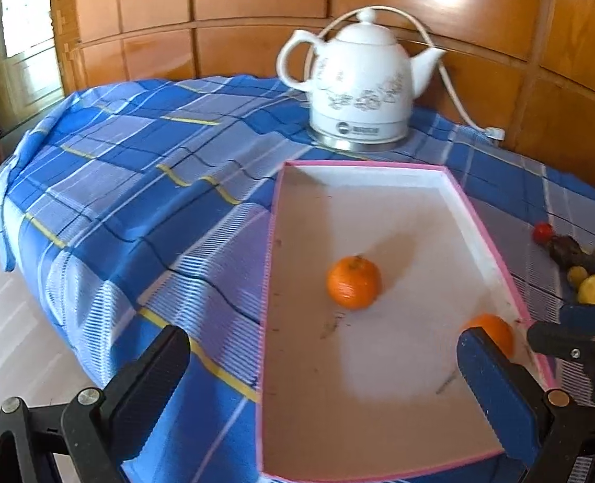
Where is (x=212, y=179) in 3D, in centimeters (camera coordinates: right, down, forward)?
(-9.5, -6.8, 34.2)

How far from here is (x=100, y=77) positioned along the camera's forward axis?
96.7 centimetres

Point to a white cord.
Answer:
[450,89]

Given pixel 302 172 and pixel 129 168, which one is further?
pixel 129 168

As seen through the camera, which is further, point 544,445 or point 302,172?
point 302,172

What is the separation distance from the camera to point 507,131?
0.457 m

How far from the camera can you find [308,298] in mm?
241

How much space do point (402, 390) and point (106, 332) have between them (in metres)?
0.218

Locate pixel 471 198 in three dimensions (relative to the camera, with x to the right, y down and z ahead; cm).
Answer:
(20.6, -5.1, 33.8)

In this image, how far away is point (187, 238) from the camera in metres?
0.290

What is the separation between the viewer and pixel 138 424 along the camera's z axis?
7.0 centimetres

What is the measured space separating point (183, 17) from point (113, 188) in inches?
22.62

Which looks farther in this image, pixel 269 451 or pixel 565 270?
pixel 565 270

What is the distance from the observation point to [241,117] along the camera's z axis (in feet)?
1.523

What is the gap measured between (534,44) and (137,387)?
0.613m

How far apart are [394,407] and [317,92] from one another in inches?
15.05

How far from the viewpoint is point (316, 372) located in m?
0.197

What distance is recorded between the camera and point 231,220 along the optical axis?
30.6 cm
